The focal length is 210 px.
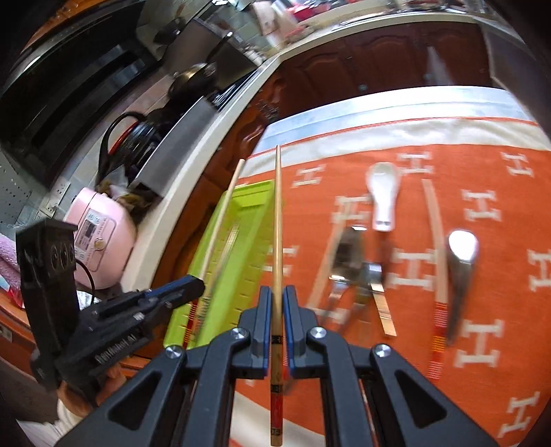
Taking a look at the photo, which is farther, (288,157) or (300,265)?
(288,157)

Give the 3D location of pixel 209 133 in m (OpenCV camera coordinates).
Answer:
(-0.188, -0.291, 0.518)

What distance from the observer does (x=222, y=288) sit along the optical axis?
322 mm

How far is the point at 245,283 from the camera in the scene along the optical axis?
0.863 feet

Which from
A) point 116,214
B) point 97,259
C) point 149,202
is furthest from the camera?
point 149,202

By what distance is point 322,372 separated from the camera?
6.5 cm

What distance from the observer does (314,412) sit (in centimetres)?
15.8

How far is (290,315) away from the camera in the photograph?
9.1cm

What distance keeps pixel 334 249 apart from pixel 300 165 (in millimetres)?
186

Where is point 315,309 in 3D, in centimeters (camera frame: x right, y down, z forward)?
(4.3, 8.0, 22.1)

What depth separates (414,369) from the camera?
5.1 cm

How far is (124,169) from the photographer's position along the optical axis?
0.45 metres

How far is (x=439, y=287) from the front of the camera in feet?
0.50

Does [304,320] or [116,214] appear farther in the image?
[116,214]

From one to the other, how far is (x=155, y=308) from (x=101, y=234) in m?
0.37

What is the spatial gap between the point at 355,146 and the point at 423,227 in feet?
0.60

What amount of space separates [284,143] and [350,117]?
0.516ft

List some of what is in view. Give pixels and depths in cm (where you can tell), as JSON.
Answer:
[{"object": "white counter", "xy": [173, 195], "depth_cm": 41.9}, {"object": "orange cloth", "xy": [482, 193]}, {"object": "white ceramic spoon", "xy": [384, 193], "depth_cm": 22.8}, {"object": "darker bamboo chopstick", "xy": [278, 223]}, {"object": "pink rice cooker", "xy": [100, 234], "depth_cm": 34.5}, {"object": "dark kettle", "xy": [137, 134], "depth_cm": 49.3}]
